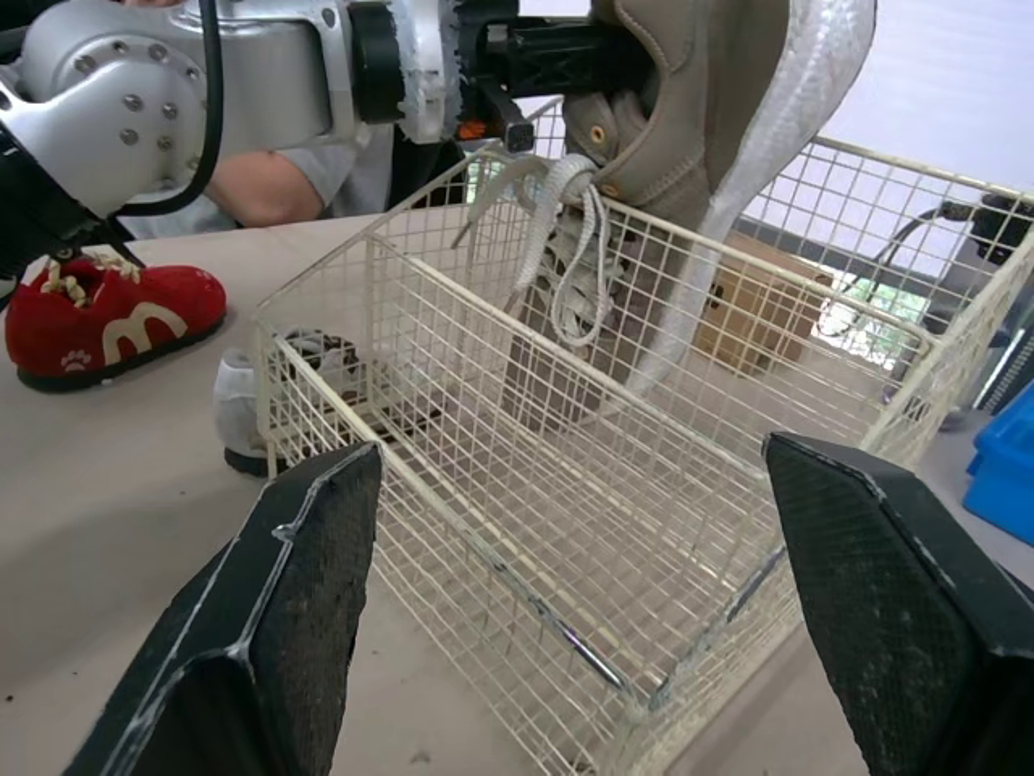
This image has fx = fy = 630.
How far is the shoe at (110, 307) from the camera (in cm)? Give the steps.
True size ≈ 7.7 cm
Opposite edges: (90, 256), (134, 367)
Size in the image = sqrt((134 - 90)^2 + (367 - 256)^2) = 119 px
Distance = focal length * true size / size in the image = 630 * 7.7 / 119 = 40.8 cm
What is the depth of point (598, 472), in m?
0.383
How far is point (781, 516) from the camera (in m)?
0.098
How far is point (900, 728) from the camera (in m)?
0.066
